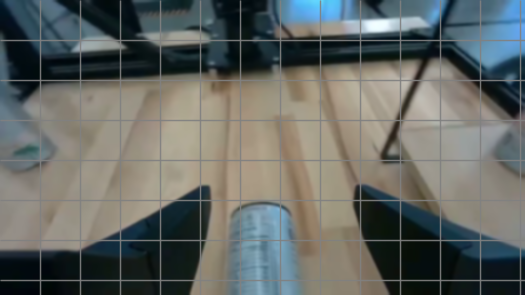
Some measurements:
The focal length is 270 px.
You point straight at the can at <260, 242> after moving 0.010 meters to the left and 0.076 meters down.
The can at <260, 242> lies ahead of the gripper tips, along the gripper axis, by 0.061 meters.
